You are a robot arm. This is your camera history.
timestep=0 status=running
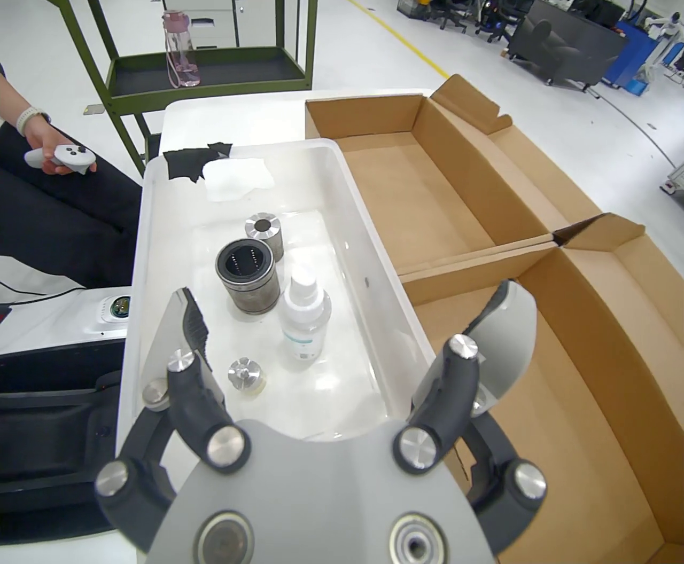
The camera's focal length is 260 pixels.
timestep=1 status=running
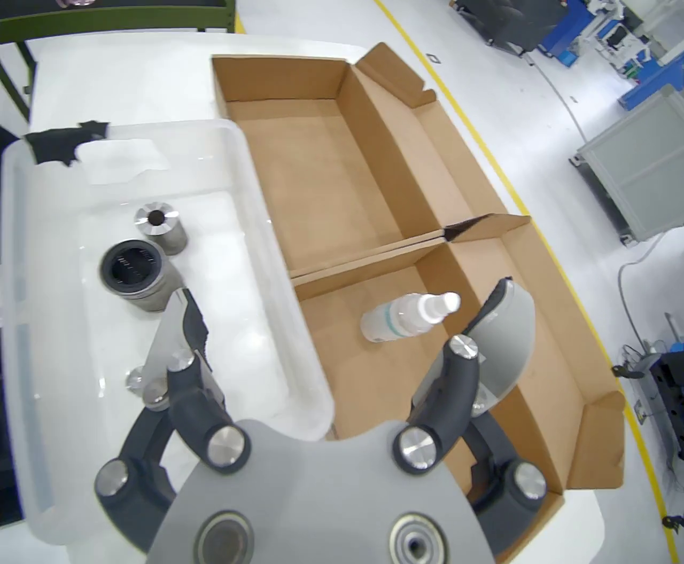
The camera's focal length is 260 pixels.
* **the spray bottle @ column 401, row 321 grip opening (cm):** 4
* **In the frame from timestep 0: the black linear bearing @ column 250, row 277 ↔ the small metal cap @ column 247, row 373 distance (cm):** 8
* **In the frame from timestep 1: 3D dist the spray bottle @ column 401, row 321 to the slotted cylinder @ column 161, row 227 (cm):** 24
